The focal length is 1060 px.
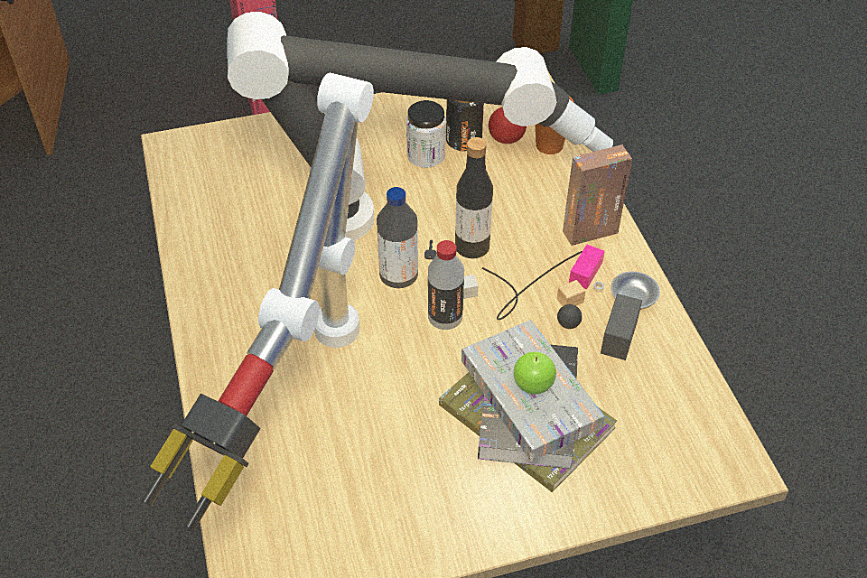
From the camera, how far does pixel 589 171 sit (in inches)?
66.70

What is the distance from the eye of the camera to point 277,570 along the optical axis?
142.2 centimetres

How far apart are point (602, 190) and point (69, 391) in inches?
53.45

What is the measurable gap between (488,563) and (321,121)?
0.722 m

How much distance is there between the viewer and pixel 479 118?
192.7cm

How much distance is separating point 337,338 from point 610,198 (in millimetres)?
512

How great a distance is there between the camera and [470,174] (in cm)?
167.6

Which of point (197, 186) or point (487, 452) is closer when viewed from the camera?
point (487, 452)

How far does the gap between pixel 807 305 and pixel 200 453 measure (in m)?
1.647

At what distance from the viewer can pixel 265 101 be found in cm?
161.3

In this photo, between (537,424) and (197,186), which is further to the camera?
(197,186)

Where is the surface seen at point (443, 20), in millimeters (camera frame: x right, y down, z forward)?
(33, -858, 3373)

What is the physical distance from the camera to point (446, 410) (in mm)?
1592

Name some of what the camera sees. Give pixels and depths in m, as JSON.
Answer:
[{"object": "block", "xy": [587, 265], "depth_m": 1.748}]

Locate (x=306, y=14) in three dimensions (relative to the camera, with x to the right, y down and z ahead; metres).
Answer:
(-0.407, -0.880, 3.390)

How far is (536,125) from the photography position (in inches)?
76.51

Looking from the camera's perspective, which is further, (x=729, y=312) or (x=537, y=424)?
(x=729, y=312)

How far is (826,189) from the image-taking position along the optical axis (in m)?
2.861
